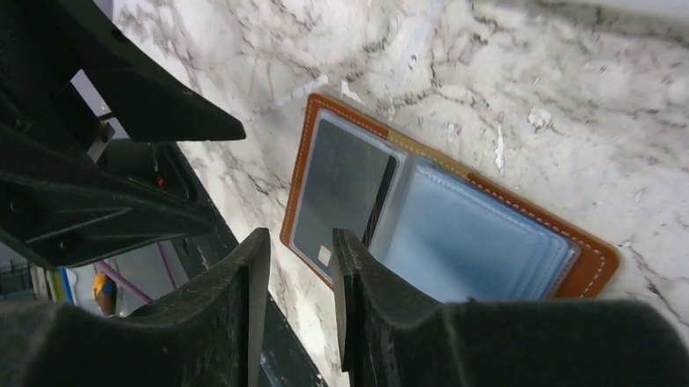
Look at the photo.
Is the card holder seen at [455, 233] positioned less than 10 centimeters from the arm's fingertips? (Y/N)

Y

